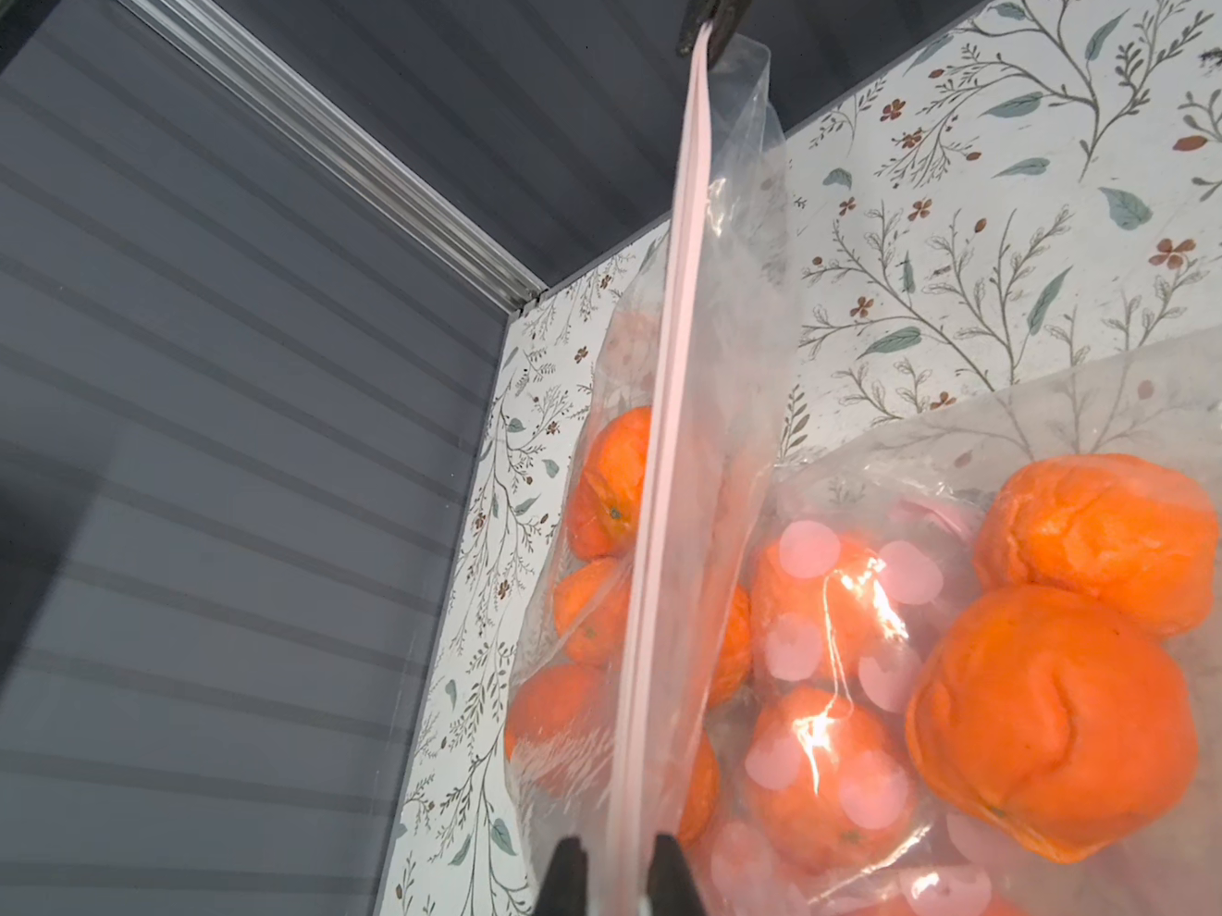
How wide does the wrinkled orange near (826,775) measure (metres)? Number only.
0.054
